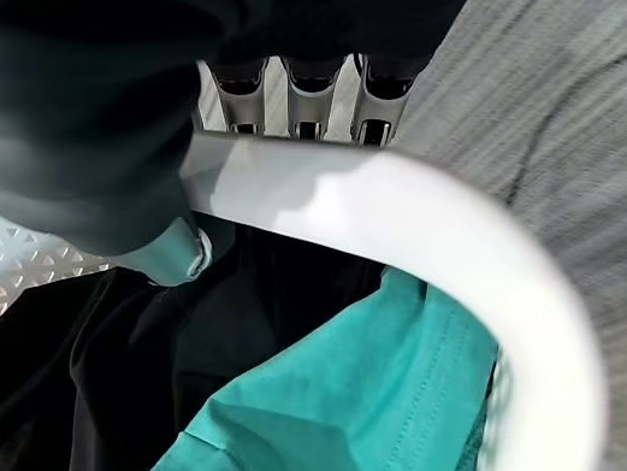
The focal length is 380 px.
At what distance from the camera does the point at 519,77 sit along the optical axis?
2.156 ft

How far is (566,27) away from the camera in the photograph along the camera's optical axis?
60.5 centimetres

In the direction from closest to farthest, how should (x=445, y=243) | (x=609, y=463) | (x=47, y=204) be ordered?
1. (x=47, y=204)
2. (x=445, y=243)
3. (x=609, y=463)

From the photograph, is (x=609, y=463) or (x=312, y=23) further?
(x=609, y=463)

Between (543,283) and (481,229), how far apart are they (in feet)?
0.05

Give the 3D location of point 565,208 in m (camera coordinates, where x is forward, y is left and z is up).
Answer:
(0.625, -0.382, 0.040)

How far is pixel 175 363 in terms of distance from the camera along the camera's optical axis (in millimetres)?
163

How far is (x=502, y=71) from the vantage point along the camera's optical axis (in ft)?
2.21

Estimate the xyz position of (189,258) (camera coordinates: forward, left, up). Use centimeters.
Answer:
(9.1, 3.1, -0.6)

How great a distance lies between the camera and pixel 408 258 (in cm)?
7.9

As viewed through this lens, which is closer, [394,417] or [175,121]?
[175,121]

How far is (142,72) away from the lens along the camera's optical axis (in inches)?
1.92

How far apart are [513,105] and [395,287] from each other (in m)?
0.64

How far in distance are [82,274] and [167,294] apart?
3.06 inches

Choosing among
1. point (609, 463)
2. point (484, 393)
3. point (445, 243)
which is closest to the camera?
point (445, 243)

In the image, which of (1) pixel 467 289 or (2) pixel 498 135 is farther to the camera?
(2) pixel 498 135

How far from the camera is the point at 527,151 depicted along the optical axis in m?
0.66

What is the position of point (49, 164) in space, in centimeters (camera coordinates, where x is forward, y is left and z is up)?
(4.9, 3.6, 1.0)

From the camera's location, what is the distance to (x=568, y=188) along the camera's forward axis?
0.62 meters

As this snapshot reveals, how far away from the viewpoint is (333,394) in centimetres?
13.8

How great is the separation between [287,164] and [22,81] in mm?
50

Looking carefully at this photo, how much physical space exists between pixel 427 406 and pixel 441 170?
0.09 m
